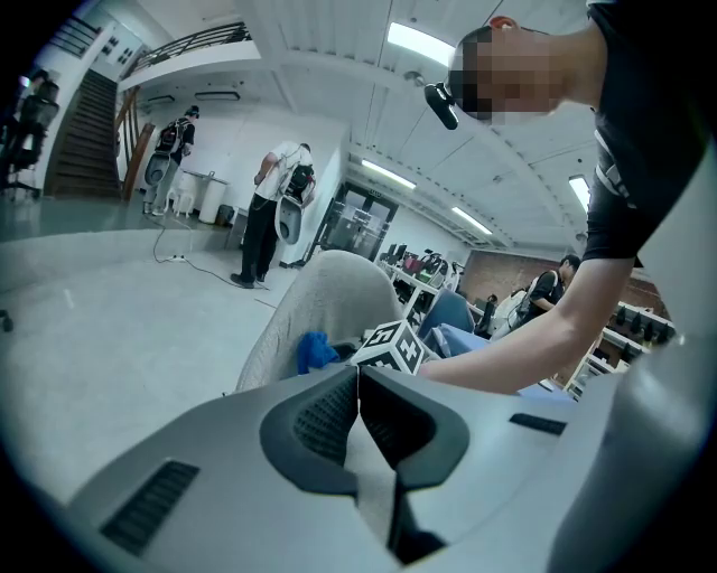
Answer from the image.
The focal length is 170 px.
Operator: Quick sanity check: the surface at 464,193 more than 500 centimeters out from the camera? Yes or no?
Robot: No.
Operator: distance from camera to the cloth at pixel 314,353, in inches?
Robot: Close to 11.3 inches.
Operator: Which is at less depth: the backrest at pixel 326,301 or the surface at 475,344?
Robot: The backrest at pixel 326,301, I think.
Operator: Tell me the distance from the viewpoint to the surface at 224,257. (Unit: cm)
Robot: Roughly 213.6 centimeters.
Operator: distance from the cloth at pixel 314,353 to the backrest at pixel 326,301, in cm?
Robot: roughly 10.8 centimeters
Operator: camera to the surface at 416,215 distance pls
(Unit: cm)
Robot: Roughly 464.4 centimeters.
